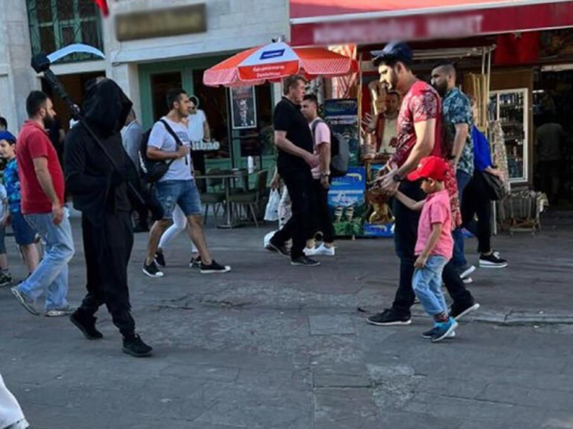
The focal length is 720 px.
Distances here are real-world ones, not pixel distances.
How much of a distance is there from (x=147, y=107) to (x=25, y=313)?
24.3 feet

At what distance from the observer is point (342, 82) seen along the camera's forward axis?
400 inches

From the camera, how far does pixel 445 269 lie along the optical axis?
16.6ft

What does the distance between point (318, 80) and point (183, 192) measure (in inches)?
176

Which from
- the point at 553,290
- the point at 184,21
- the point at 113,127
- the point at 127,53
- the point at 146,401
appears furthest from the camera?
the point at 127,53

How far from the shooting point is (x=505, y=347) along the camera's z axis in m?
4.70

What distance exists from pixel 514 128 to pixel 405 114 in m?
5.39

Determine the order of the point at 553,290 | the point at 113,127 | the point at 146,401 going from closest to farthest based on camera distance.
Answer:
the point at 146,401 < the point at 113,127 < the point at 553,290

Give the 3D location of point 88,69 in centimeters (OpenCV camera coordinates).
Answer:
(-357, -262, 1292)

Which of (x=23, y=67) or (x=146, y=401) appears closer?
(x=146, y=401)

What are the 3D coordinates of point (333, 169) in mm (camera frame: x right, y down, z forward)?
(499, -477, 7655)

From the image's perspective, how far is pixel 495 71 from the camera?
9.66 m

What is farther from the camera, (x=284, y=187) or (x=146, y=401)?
(x=284, y=187)

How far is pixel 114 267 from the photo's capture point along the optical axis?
451 centimetres

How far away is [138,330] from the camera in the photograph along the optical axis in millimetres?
5285

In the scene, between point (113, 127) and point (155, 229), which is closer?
point (113, 127)

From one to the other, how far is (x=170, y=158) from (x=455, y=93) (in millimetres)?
2617

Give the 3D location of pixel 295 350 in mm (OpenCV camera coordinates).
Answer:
(56, 891, 4729)

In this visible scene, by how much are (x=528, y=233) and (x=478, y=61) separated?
92.5 inches

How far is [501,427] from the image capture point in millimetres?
3566

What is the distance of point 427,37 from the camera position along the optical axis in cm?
585

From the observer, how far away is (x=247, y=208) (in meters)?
10.6

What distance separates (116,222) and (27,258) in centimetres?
238
